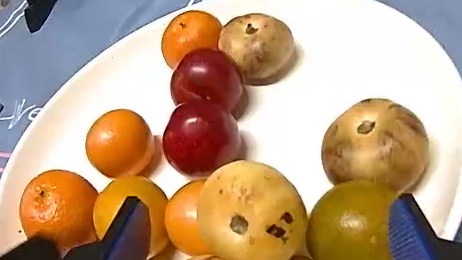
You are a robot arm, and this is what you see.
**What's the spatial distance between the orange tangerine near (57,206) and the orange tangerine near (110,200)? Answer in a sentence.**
The distance is about 0.033m.

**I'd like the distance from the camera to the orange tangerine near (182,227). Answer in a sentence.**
I'd say 0.167m.

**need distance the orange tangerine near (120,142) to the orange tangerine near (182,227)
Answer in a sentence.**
I get 0.071m.

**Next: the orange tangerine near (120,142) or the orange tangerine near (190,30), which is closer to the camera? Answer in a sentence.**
The orange tangerine near (120,142) sits closer.

